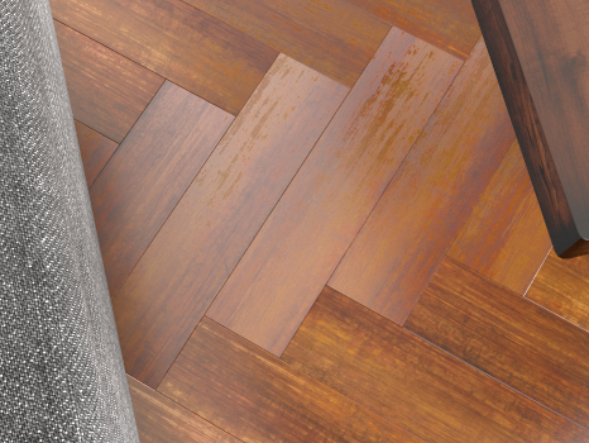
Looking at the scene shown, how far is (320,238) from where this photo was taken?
173 centimetres

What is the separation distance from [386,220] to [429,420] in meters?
0.32

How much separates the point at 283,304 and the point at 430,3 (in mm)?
570

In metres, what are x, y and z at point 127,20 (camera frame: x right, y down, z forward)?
(-0.27, -0.33, 1.90)

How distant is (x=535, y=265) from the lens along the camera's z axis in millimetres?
1696

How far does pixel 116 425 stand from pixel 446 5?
0.88m

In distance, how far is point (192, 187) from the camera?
70.0 inches

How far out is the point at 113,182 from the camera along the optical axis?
1.79m

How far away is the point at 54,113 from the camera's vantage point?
5.46 feet

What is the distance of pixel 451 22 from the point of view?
1863 millimetres

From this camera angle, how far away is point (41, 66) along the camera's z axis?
5.50 feet

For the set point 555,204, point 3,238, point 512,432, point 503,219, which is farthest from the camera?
point 503,219

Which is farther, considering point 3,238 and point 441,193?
point 441,193

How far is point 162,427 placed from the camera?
1.64m

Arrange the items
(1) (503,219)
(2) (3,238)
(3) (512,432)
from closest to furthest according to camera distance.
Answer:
(2) (3,238)
(3) (512,432)
(1) (503,219)

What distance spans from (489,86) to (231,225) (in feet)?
1.55

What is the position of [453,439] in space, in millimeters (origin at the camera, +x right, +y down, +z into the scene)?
(231, 317, 1603)

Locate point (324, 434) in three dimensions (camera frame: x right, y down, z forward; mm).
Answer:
(43, 311, 1617)

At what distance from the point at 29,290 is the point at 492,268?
2.33ft

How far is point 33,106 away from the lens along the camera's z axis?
148cm

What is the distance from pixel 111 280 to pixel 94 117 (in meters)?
0.28

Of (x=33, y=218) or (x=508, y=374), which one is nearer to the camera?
(x=33, y=218)

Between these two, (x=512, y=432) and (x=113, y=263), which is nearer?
(x=512, y=432)
